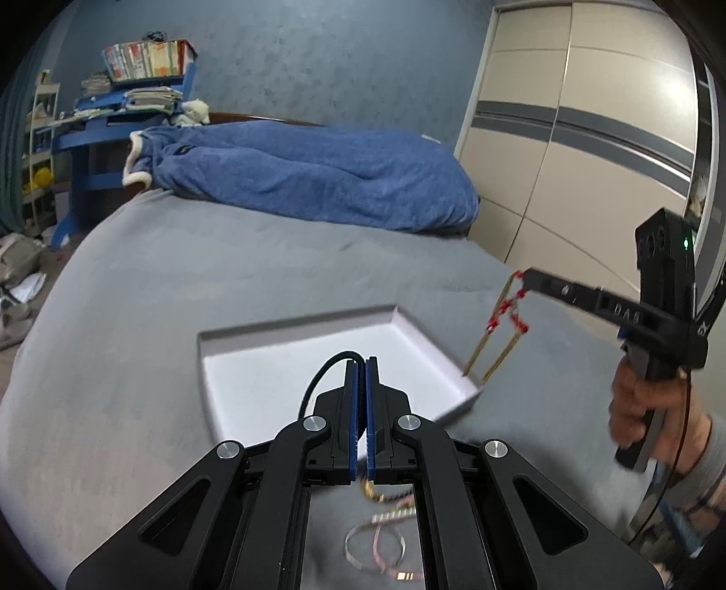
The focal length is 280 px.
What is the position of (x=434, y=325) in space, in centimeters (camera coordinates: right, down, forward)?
(12.6, 4.6, 48.6)

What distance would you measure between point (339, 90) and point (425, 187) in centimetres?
104.0

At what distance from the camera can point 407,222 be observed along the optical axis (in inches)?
40.13

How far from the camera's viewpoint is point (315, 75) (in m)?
1.289

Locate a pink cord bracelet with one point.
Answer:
(386, 545)

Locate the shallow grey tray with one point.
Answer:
(291, 334)

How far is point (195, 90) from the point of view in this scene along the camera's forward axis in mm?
1068

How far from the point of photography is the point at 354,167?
1031 mm

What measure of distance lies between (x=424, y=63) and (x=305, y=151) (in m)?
1.322

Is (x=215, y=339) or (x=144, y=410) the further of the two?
(x=215, y=339)

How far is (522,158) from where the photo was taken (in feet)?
4.474

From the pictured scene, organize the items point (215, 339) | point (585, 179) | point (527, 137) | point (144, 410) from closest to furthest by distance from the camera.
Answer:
1. point (144, 410)
2. point (215, 339)
3. point (585, 179)
4. point (527, 137)

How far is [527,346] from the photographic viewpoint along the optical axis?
0.494 meters

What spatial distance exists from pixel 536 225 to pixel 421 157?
804 millimetres

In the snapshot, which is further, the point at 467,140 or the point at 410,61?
the point at 467,140

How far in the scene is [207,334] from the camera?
278 mm

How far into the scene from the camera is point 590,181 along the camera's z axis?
97.0 cm

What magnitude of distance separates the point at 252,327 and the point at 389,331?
0.678 feet

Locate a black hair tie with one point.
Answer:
(318, 381)

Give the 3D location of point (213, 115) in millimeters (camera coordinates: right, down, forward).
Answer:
(-858, -1054, 1167)

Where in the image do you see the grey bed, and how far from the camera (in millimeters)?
(136,282), 351 millimeters
